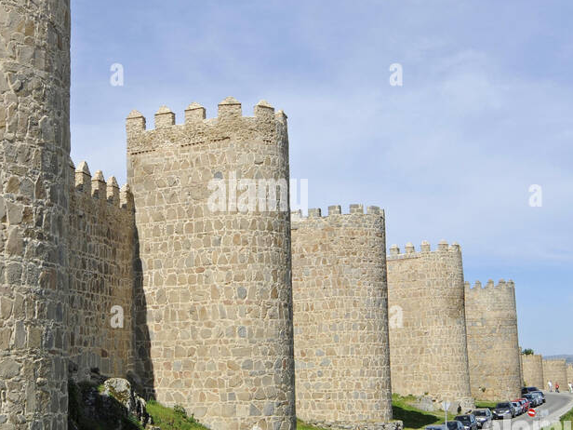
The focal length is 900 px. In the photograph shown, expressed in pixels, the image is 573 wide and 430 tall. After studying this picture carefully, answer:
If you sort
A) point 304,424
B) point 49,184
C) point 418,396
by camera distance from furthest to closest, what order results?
point 418,396, point 304,424, point 49,184

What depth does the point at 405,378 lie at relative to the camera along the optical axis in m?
68.6

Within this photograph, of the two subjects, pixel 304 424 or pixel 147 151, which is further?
pixel 304 424

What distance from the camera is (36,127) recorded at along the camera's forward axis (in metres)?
19.0

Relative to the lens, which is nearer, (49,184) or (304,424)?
(49,184)

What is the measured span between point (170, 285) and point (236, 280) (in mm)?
2627

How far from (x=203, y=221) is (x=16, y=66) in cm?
1487

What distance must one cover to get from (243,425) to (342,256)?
17.6 m

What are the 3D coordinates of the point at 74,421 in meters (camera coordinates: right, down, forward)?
(-5.73, 5.58, 23.91)

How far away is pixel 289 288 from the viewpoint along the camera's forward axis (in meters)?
33.5

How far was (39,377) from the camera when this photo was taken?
716 inches

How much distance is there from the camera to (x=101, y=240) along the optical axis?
103 feet

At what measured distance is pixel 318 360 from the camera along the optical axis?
46971 millimetres

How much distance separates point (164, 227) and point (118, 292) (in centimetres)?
305

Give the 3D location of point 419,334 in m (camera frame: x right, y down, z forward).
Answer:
(10.01, 9.00, 67.44)

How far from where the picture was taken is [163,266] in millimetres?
33388

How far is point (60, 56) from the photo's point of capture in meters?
20.1

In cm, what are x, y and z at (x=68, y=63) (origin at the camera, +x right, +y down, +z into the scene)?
(-500, -346, 2047)

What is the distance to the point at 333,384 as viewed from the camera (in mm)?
46368

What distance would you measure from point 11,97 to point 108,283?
45.5 ft

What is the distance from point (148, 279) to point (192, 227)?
8.58 feet

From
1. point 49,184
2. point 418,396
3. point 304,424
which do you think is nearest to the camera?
point 49,184

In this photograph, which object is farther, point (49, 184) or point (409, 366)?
point (409, 366)
